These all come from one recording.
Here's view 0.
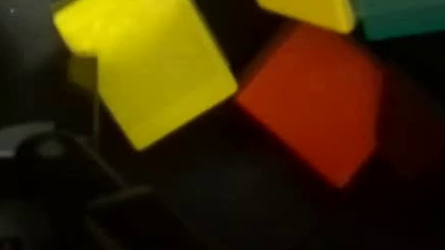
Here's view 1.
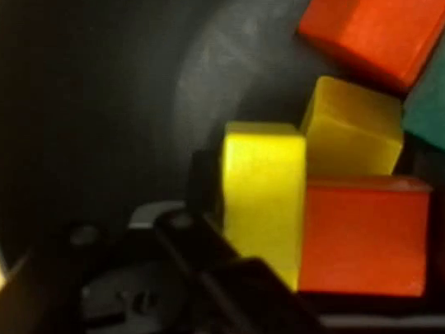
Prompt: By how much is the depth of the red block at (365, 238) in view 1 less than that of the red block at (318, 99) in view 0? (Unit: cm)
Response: 2.3 cm

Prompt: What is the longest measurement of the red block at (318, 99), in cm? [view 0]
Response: 4.2 cm

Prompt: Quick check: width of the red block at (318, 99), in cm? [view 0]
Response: 2.9 cm

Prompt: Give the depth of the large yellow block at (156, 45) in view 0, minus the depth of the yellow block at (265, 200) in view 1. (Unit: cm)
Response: 2.4 cm

